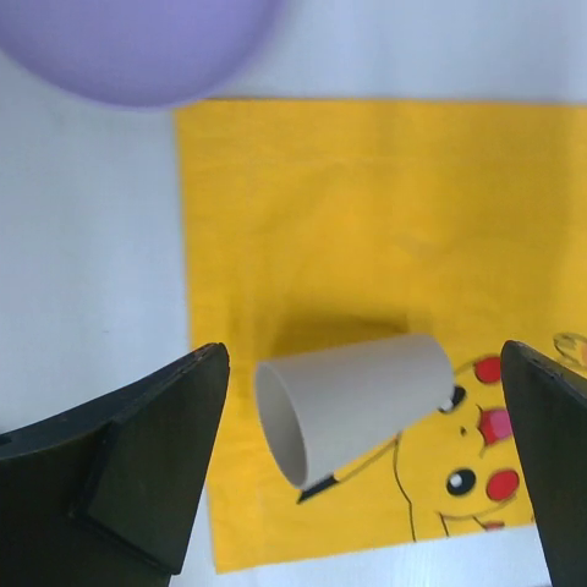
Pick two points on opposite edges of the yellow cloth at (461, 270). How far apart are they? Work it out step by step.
Actual size ≈ 38.3 cm
Endpoints: (461, 104), (461, 532)
Size in the image = 532 - 104 = 428 px
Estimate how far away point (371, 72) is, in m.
0.34
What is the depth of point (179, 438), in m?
0.11
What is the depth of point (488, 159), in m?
0.38
